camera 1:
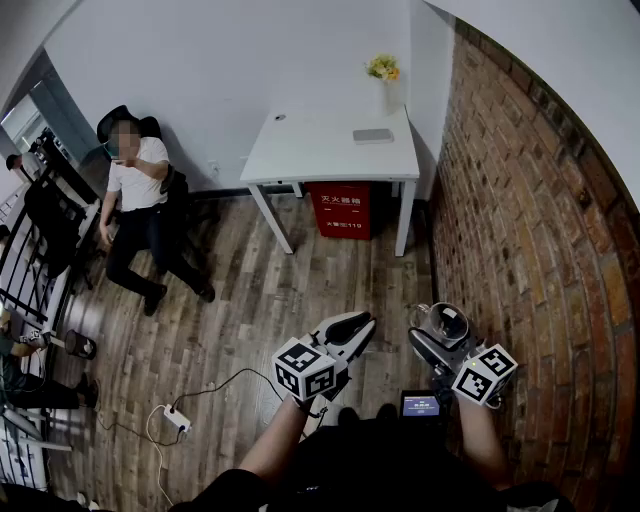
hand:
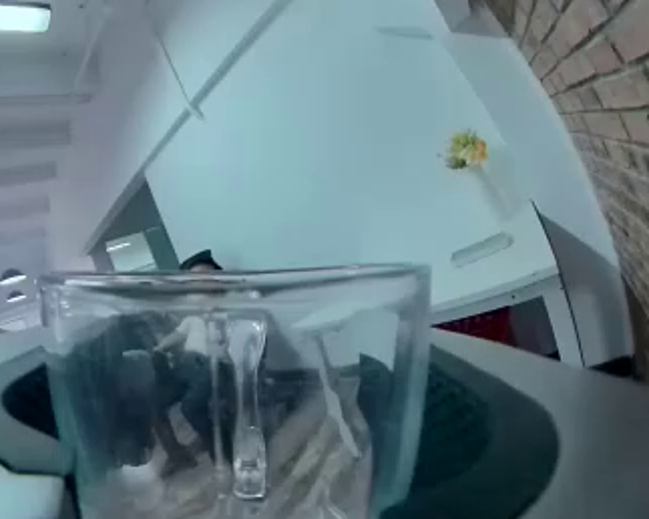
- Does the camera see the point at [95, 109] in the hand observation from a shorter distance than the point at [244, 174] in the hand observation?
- no
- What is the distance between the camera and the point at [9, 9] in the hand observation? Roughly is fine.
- Around 0.7 m.
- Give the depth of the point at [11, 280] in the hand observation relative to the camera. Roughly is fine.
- 4.0 m.
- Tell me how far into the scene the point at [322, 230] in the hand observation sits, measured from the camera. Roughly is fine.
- Estimated at 1.6 m.
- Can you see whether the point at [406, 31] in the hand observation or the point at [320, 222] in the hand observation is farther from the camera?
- It would be the point at [320, 222] in the hand observation.
